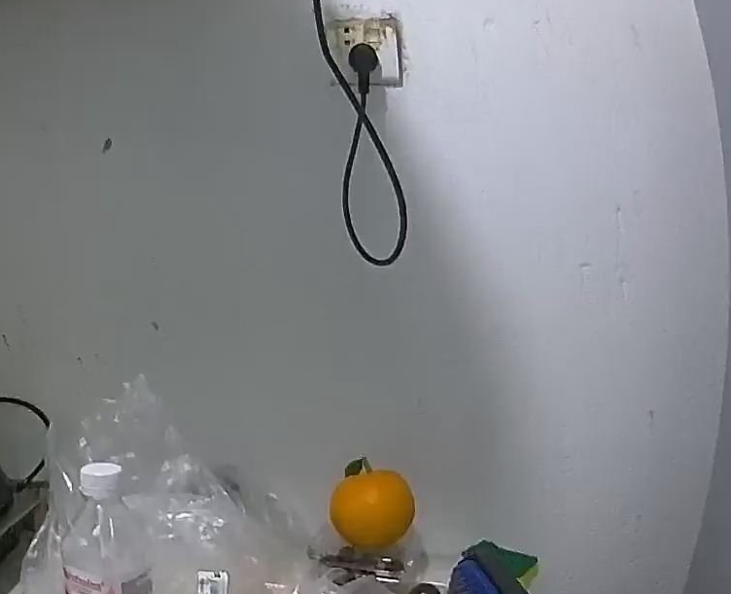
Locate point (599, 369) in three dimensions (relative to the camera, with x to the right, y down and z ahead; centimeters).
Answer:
(30.6, 8.2, 73.0)

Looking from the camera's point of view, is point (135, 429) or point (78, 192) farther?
point (78, 192)

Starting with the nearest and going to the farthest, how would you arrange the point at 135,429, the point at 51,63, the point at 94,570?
1. the point at 94,570
2. the point at 135,429
3. the point at 51,63

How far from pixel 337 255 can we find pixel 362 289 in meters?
0.049

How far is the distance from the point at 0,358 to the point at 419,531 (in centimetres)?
61.7

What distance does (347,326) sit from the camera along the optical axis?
2.361 feet

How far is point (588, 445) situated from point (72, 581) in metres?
0.630

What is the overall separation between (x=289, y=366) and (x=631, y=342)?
44.7 cm

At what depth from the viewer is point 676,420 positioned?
73.5cm

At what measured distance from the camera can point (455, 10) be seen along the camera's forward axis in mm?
710

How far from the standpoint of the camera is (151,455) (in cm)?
55.7

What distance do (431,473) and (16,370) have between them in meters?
0.573

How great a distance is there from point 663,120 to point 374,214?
430 millimetres

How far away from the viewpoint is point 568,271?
72.5 centimetres

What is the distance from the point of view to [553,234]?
723 mm

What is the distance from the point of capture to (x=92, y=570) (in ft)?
1.175

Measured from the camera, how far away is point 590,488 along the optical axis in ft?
2.413

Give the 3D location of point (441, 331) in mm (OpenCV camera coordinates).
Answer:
(93, 40, 724)

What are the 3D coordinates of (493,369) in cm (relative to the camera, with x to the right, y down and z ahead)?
(16.0, 8.5, 72.7)

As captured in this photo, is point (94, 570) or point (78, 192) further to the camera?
point (78, 192)

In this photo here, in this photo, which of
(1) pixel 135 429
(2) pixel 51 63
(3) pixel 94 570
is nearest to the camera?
(3) pixel 94 570

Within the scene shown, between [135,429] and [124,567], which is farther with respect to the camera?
[135,429]

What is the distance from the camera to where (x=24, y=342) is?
2.326 feet
